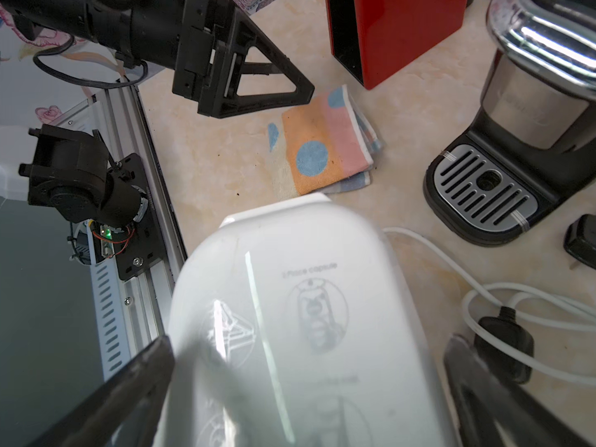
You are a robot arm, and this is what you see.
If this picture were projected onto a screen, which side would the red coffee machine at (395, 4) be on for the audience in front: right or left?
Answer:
right
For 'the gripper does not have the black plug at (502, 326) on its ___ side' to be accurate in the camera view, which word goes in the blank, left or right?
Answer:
left
